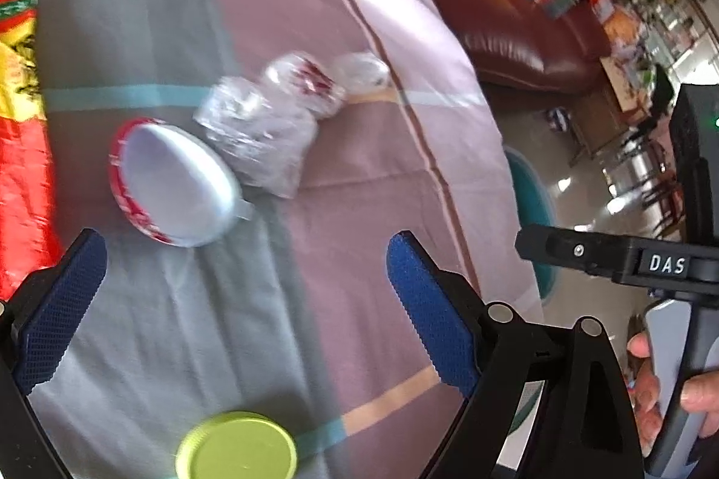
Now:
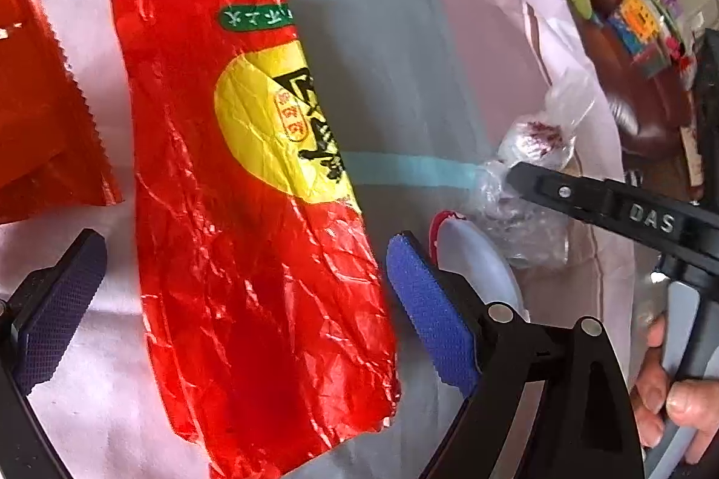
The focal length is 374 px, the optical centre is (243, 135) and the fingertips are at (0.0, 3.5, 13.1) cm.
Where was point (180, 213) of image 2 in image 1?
out of view
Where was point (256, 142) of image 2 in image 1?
out of view
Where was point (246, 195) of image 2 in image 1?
out of view
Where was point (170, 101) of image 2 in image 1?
out of view
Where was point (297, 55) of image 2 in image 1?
[29, 28]
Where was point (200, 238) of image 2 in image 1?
out of view
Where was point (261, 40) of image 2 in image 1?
[10, 23]
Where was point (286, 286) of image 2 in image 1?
out of view
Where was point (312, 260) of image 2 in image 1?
[14, 158]
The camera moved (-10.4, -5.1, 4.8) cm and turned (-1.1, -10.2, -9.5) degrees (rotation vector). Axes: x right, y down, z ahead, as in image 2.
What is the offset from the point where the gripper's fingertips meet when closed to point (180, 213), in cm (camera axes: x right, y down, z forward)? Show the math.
In image 1: out of view, so can't triangulate
Estimated depth ≈ 11.8 cm
Right of the camera = (x − centre x) × depth / focal length = (180 − 243) × 11.8 / 374 = -2.0 cm
Down from the camera = (y − centre y) × depth / focal length = (213 − 135) × 11.8 / 374 = 2.5 cm
Offset = (right, down, depth) − fingertips = (-2.0, 2.5, 11.8) − (0.0, 3.5, 13.1) = (-2.0, -1.0, -1.3) cm
Between the fingers? maybe
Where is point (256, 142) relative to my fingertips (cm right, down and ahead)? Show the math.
In image 1: out of view, so can't triangulate
Estimated depth ≈ 14.1 cm
Right of the camera = (x − centre x) × depth / focal length = (256 − 243) × 14.1 / 374 = 0.5 cm
Down from the camera = (y − centre y) × depth / focal length = (142 − 135) × 14.1 / 374 = 0.3 cm
Offset = (right, down, depth) − fingertips = (0.5, 0.3, 14.1) − (0.0, 3.5, 13.1) = (0.5, -3.2, 1.0) cm
Between the fingers? no
